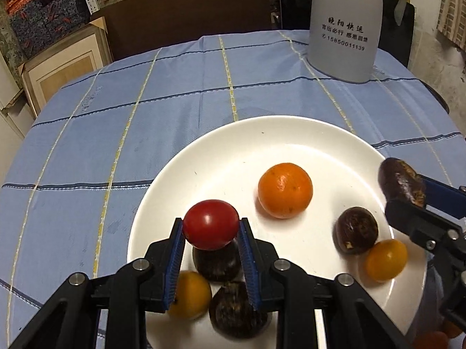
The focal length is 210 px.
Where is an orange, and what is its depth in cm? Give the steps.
Location: (285, 190)
Endpoints: (260, 206), (309, 175)
Size in the image = sqrt((309 - 260)**2 + (206 - 175)**2) = 58 px
Physical size ~ 4.6 cm
Distance = focal length * physical size / size in the image = 210 * 4.6 / 58 = 16.7 cm
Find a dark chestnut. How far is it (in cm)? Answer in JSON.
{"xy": [356, 230], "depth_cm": 13.5}
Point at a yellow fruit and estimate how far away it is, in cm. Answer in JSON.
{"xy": [191, 295], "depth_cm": 11.8}
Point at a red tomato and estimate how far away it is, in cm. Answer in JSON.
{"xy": [211, 224], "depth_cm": 10.4}
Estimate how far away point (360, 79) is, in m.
0.291
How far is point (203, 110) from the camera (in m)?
0.293
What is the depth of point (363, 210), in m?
0.144
